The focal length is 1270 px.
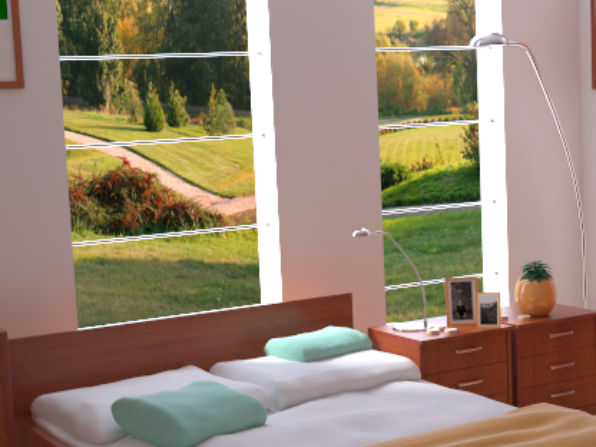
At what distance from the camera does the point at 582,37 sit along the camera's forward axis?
5.97m

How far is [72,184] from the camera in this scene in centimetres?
699

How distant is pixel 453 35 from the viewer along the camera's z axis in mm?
7615

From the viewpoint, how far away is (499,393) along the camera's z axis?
5.00 metres

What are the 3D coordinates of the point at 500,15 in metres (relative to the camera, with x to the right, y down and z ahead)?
(0.92, -0.94, 5.75)

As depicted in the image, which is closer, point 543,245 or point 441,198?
point 543,245

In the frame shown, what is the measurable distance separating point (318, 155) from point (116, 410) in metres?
1.72

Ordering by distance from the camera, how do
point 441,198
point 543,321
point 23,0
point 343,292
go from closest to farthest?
point 23,0 → point 543,321 → point 343,292 → point 441,198

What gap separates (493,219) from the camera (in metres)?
5.93

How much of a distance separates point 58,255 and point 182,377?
711 mm

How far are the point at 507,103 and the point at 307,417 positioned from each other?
2.21 meters

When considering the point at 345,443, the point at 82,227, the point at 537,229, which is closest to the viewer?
the point at 345,443

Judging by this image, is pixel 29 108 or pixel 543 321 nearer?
pixel 29 108

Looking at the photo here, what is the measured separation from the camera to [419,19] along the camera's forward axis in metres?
7.57

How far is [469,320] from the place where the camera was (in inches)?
199

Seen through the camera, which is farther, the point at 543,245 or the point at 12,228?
the point at 543,245

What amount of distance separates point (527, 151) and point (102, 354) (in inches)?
91.2

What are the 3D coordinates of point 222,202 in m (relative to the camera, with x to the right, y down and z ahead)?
(-0.44, -0.12, 7.36)

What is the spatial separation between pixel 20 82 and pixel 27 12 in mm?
259

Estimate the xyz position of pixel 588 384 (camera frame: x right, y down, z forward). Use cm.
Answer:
(120, 67, 523)

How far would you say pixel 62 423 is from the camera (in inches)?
167

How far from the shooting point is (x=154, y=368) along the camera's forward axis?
15.6 feet

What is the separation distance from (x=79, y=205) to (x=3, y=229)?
2339 millimetres
